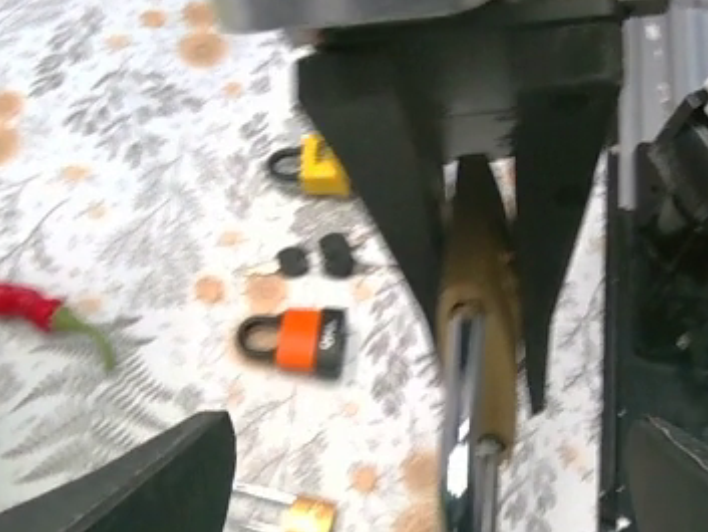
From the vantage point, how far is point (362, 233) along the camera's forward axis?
1.941 feet

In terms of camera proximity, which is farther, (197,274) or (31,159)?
(31,159)

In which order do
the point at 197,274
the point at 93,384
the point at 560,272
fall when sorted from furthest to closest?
the point at 197,274
the point at 93,384
the point at 560,272

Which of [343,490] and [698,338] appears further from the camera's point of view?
[698,338]

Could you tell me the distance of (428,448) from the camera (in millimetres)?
502

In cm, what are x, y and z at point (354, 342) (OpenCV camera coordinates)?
(0.1, 5.3, 54.3)

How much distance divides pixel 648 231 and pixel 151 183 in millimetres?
374

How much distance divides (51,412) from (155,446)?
1.393ft

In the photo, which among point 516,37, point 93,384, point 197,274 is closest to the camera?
point 516,37

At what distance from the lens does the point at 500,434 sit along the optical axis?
176mm

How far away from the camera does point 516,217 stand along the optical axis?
7.45 inches

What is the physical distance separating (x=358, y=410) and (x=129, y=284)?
0.602ft

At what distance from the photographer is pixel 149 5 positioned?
2.345ft

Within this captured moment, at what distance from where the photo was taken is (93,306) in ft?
1.818

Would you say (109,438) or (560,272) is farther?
(109,438)

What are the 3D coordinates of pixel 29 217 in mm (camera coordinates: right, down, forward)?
(-230, -33, 593)

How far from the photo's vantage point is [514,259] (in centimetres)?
19.8

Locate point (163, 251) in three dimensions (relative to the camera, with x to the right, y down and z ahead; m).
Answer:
(-0.134, -0.009, 0.579)

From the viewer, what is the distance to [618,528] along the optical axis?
1.563 feet

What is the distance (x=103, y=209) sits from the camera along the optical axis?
0.598 meters

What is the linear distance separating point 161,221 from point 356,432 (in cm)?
21.5

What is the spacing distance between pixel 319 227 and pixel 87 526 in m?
0.505

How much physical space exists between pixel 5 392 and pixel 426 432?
27.1 centimetres
